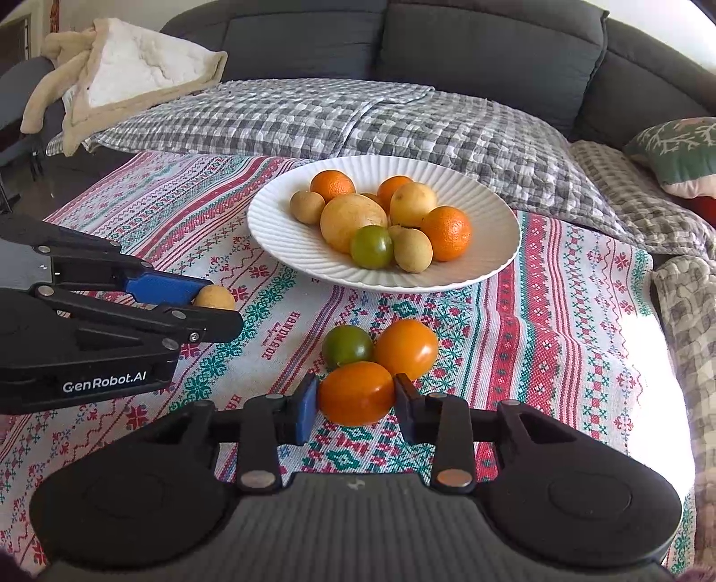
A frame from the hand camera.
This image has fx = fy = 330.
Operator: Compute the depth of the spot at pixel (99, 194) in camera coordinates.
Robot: 376 mm
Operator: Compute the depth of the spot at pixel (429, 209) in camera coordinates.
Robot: 233 mm
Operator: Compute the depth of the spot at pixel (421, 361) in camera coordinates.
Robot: 168 mm
